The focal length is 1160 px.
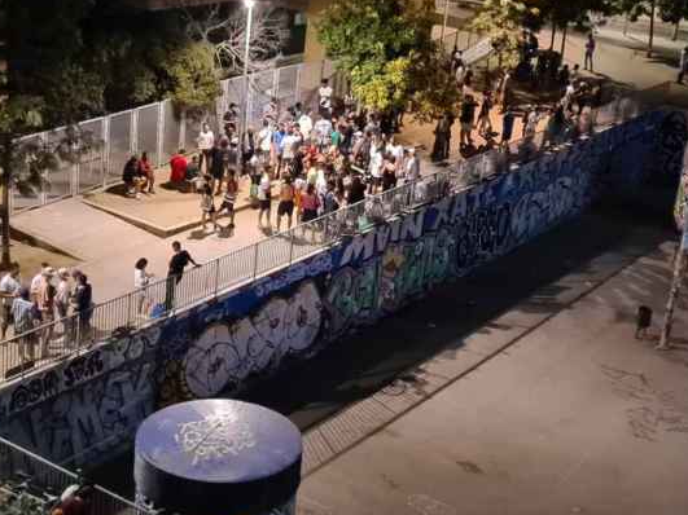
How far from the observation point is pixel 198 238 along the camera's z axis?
28974 mm

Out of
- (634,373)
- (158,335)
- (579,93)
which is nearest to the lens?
(158,335)

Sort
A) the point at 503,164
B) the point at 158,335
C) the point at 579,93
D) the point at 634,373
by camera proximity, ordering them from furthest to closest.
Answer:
the point at 579,93
the point at 503,164
the point at 634,373
the point at 158,335

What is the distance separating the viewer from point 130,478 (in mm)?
22546

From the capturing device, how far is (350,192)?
29916 millimetres

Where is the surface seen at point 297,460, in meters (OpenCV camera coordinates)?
(-0.68, 2.97, 17.20)

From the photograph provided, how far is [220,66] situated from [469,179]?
10.5 meters

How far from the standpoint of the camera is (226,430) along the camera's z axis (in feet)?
57.3

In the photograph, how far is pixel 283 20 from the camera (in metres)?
42.6

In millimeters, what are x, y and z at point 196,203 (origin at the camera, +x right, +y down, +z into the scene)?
(-3934, -1438, 31254)

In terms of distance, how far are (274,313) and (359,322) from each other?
3919mm

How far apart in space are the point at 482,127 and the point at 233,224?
1137 centimetres

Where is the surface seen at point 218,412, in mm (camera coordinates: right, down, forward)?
(-1912, 2360, 17912)

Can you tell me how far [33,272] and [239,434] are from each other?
11.3 meters

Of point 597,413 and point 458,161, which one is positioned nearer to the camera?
point 597,413

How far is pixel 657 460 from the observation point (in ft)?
81.2

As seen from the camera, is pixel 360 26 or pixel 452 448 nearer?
pixel 452 448

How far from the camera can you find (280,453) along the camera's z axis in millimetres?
17128

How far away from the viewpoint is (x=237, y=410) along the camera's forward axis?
1799 cm

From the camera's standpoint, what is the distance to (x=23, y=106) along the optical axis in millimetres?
26192

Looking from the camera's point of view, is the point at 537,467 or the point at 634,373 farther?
the point at 634,373

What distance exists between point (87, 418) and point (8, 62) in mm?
8807

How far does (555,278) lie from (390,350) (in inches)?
304
